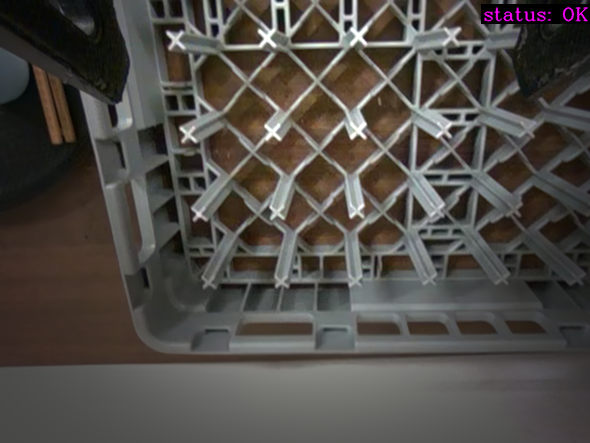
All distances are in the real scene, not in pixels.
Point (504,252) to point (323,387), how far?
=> I'd say 21.9 centimetres.
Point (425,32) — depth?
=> Close to 28.3 centimetres.
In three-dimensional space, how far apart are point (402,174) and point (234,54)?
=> Just about 16.8 centimetres.
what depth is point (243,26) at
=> That's 30.3 centimetres.
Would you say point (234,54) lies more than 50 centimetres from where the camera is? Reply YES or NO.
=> NO
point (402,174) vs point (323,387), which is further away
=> It's point (323,387).
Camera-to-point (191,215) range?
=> Looks like 37.0 centimetres.
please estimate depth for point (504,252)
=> Maybe 35.4 centimetres.
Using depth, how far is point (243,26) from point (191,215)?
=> Roughly 16.7 centimetres in a straight line.
